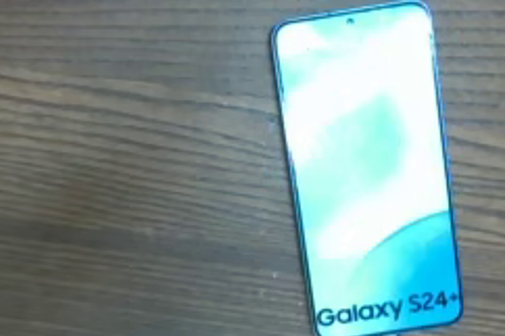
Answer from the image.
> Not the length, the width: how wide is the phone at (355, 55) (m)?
approx. 0.074 m
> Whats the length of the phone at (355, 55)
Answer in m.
approx. 0.157 m
